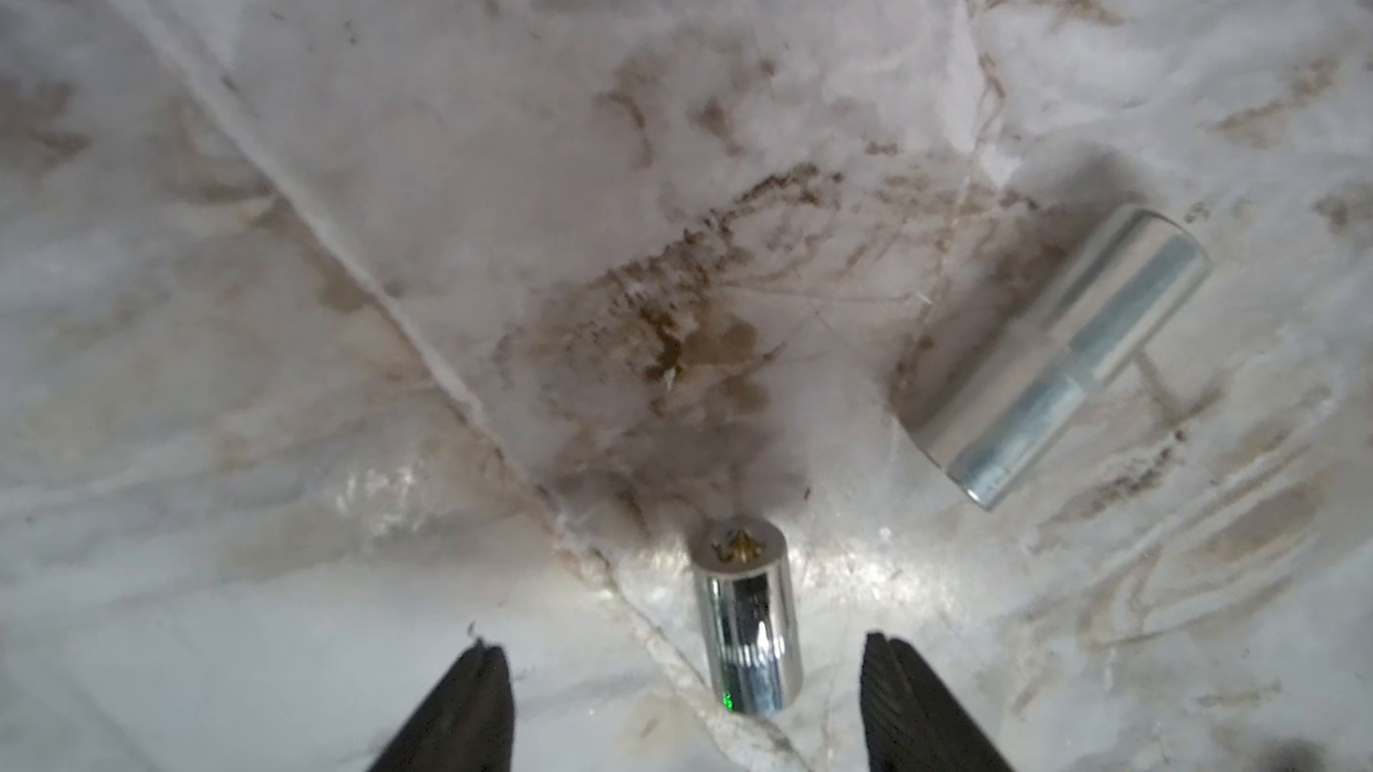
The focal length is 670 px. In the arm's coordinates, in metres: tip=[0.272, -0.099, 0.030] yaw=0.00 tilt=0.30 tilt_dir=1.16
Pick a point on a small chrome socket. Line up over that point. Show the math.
Small chrome socket: at (744, 627)
Spot straight below the gripper: (675, 583)
Offset right in the image ≈ 0.009 m
Offset up in the image ≈ 0.001 m
Image right, in the arm's axes = (cos(yaw), sin(yaw)) = (cos(0.00), sin(0.00)) = (1.000, 0.000)
Image up, in the arm's axes = (-sin(yaw), cos(yaw)) = (0.000, 1.000)
Move = offset right · image right + offset up · image up = 0.009 · (1.000, 0.000) + 0.001 · (0.000, 1.000) = (0.009, 0.001) m
Target = tip + move = (0.272, -0.099) + (0.009, 0.001) = (0.281, -0.098) m
Length of the move = √(0.009² + 0.001²) = 0.009 m
Lined up to begin with (within 0.02 m)? 0.009 < 0.02, so yes
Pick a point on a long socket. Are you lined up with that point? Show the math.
Long socket: at (1056, 354)
Spot straight below the gripper: (675, 583)
Offset right in the image ≈ 0.055 m
Offset up in the image ≈ 0.041 m
Image right, in the arm's axes = (cos(yaw), sin(yaw)) = (cos(0.00), sin(0.00)) = (1.000, 0.000)
Image up, in the arm's axes = (-sin(yaw), cos(yaw)) = (0.000, 1.000)
Move = offset right · image right + offset up · image up = 0.055 · (1.000, 0.000) + 0.041 · (0.000, 1.000) = (0.055, 0.041) m
Target = tip + move = (0.272, -0.099) + (0.055, 0.041) = (0.327, -0.058) m
Length of the move = √(0.055² + 0.041²) = 0.069 m
Lined up (within 0.02 m)? 0.069 ≥ 0.02, so no
